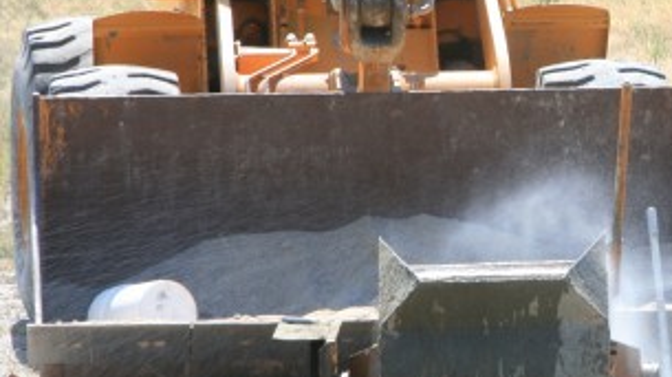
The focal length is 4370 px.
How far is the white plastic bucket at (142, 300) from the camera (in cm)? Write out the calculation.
Edges: (88, 307), (198, 307)
Physical size ≈ 37.0 cm
Size in the image = 198 - 88 = 110 px
Distance from the camera = focal length * physical size / size in the image = 4370 * 37.0 / 110 = 1469.9 cm
